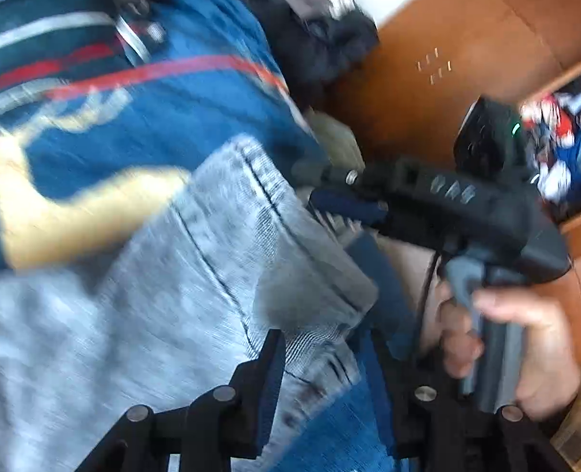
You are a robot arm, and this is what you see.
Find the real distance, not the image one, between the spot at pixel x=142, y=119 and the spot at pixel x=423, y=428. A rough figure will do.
265 mm
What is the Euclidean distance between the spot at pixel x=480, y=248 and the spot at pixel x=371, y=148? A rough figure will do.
1362 mm
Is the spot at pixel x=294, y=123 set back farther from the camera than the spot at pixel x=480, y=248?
yes
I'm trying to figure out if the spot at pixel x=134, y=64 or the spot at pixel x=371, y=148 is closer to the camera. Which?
the spot at pixel x=134, y=64
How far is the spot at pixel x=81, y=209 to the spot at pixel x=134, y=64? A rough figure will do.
162 mm
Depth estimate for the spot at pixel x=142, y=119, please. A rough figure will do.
212 mm
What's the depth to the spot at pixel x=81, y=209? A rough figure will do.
162 mm
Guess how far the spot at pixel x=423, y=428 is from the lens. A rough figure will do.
56 mm
